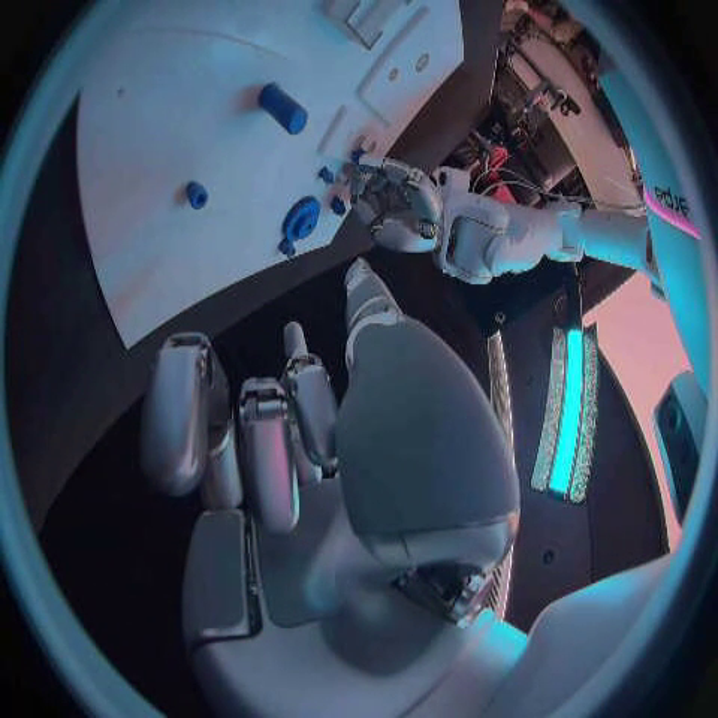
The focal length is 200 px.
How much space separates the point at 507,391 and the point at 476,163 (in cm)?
168.4

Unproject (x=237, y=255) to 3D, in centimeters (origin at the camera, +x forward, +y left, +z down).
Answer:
(20.4, 13.8, -9.9)

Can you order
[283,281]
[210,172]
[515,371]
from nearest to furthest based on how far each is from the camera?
[210,172] → [283,281] → [515,371]

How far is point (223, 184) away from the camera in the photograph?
118 mm

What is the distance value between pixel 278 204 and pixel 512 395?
222.5 centimetres

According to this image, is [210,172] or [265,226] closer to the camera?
[210,172]

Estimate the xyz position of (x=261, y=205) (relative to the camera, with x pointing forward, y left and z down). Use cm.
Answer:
(17.6, 9.8, -13.0)

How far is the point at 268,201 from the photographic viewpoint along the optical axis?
0.180 metres

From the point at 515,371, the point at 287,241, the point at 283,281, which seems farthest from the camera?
the point at 515,371

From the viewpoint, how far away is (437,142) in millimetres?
360

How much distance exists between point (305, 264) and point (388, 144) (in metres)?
0.247

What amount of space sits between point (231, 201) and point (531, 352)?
2515 millimetres

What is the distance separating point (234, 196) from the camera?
137 mm

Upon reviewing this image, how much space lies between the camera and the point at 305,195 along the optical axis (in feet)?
0.738

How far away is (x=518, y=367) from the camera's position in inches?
68.03

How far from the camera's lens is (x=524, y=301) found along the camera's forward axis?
6.568 feet

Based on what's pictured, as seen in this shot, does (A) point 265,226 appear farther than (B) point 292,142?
Yes

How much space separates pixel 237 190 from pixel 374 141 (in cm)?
19.6

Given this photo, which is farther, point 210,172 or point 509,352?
point 509,352

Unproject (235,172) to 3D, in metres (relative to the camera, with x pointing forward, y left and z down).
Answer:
(0.119, 0.095, -0.120)

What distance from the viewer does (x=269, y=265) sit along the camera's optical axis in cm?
28.7

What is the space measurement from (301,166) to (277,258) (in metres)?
0.134

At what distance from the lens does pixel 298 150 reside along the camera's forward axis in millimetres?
154
